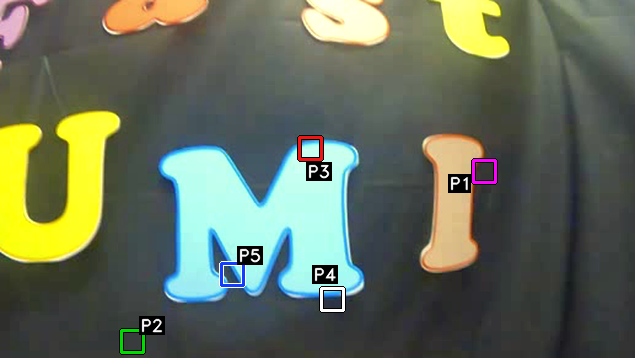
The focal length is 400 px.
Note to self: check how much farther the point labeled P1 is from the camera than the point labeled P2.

23.2 cm

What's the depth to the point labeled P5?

69.7 cm

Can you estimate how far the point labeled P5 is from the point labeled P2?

24.4 cm

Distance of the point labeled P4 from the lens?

73.2 cm

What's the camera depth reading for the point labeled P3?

77.0 cm

